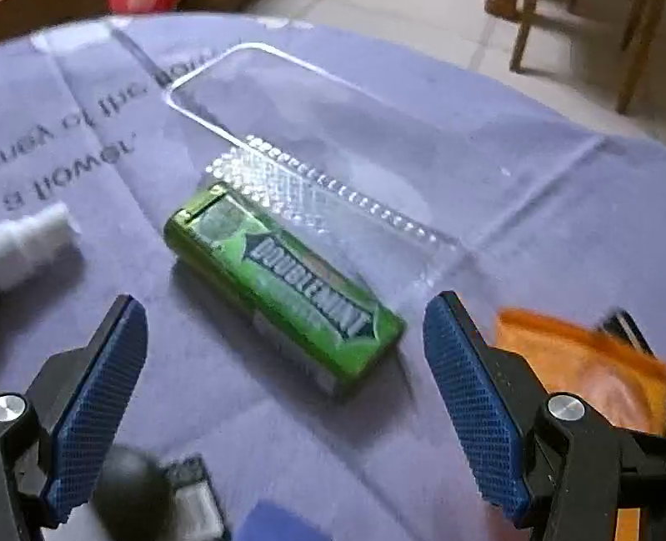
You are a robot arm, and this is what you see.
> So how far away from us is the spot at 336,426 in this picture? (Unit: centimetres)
Approx. 15.9 centimetres.
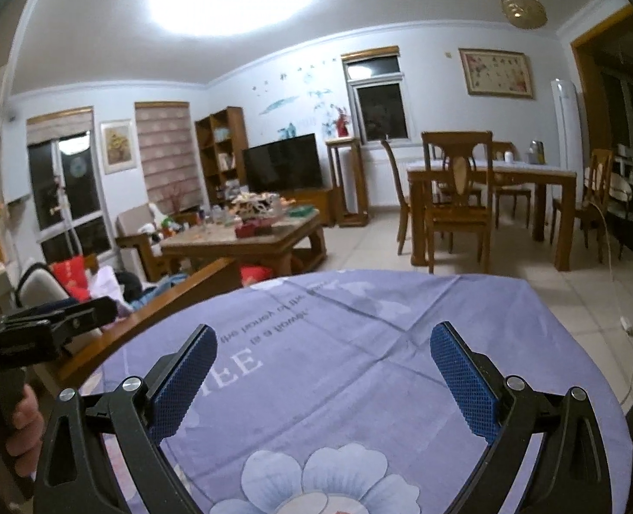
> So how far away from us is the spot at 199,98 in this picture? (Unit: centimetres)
Approx. 357.4 centimetres.
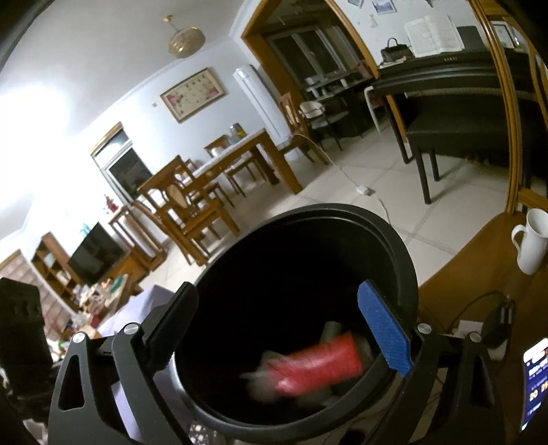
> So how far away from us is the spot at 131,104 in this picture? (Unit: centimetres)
Approx. 247.1 centimetres.
